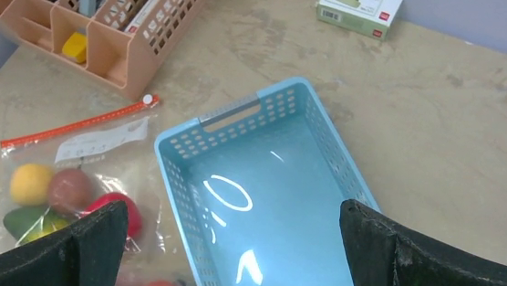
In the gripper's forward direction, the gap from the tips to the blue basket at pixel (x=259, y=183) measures 21.5 cm.
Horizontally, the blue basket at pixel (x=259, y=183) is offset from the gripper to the right.
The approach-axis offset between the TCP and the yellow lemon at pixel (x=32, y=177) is 22.1 cm.
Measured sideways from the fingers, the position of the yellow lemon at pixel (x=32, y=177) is 28.4 cm to the left.
